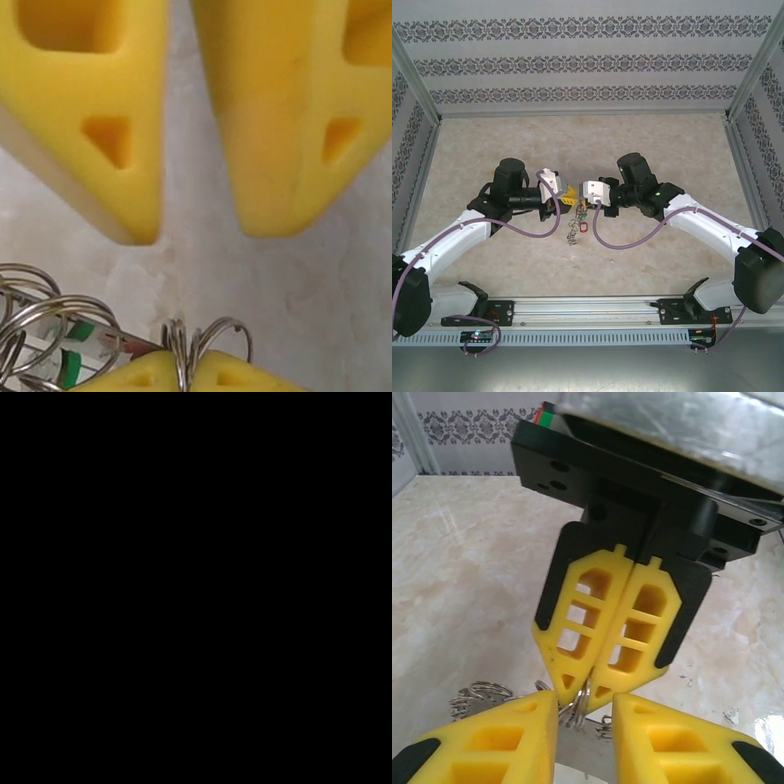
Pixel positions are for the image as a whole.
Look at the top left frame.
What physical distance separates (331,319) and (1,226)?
0.194m

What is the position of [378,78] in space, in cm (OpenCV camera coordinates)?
(2.2, -1.4, 6.6)

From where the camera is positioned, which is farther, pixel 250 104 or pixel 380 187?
pixel 380 187

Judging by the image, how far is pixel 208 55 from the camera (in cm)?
9.3

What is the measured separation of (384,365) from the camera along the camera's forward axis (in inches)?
12.79

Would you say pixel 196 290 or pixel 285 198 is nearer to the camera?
pixel 285 198

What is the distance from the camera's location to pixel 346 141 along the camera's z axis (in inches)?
2.70

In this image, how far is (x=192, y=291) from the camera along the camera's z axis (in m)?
0.298

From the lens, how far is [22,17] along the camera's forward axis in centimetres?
5.9

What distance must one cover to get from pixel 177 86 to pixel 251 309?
0.493 ft

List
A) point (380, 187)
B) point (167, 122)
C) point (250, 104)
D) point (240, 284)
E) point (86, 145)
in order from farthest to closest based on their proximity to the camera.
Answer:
point (380, 187), point (167, 122), point (240, 284), point (250, 104), point (86, 145)

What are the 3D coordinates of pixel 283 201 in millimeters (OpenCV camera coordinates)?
(11, 1, 70)

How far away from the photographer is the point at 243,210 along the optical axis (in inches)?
3.18

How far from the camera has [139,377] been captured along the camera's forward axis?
0.082m

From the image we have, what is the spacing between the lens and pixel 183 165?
1.085 feet

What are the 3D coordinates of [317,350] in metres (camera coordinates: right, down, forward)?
(0.069, 0.088, 0.312)

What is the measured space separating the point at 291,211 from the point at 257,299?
0.249 meters

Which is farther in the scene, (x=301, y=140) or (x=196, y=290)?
(x=196, y=290)

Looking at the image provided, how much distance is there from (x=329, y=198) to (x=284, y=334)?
0.253 m

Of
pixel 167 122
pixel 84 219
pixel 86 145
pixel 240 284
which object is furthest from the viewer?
pixel 167 122

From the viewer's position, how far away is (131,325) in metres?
0.277

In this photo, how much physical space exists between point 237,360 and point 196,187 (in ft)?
0.797

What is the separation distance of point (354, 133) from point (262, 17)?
0.021 meters
